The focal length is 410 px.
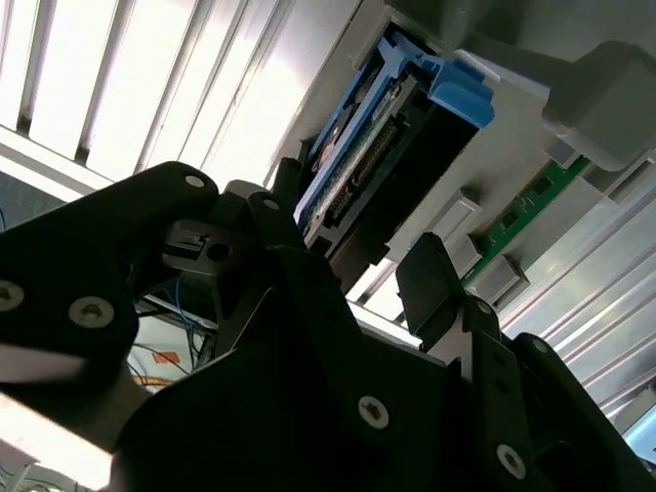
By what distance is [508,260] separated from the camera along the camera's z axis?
304 millimetres

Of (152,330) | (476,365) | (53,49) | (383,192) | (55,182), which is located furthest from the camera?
(152,330)

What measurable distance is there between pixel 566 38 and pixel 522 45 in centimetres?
2.4

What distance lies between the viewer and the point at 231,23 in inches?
9.32

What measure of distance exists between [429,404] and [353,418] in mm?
26

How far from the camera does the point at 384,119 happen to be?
11.7 centimetres

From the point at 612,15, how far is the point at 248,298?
10.09 inches

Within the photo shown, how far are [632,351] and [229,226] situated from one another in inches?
16.13

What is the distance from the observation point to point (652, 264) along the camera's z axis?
12.33 inches

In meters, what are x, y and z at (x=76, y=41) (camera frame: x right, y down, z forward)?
(-0.153, -0.124, 0.245)

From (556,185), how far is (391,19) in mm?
144

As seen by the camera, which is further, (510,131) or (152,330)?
(152,330)

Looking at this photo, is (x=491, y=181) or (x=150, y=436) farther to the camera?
(x=491, y=181)

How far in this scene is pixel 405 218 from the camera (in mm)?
126

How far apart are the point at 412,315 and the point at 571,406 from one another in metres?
0.054

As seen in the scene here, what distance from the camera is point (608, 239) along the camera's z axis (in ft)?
0.995

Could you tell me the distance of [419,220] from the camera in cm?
29.2

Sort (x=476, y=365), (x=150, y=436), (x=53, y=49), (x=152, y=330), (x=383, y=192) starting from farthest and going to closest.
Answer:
(x=152, y=330) → (x=53, y=49) → (x=383, y=192) → (x=476, y=365) → (x=150, y=436)

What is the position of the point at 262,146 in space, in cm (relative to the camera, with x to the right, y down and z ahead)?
(-4.4, -6.6, 27.6)

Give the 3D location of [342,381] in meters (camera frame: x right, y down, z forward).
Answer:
(0.003, 0.023, 0.066)

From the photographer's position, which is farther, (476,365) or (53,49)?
(53,49)

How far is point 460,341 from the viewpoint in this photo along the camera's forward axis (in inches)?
4.17

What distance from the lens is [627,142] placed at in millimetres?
120
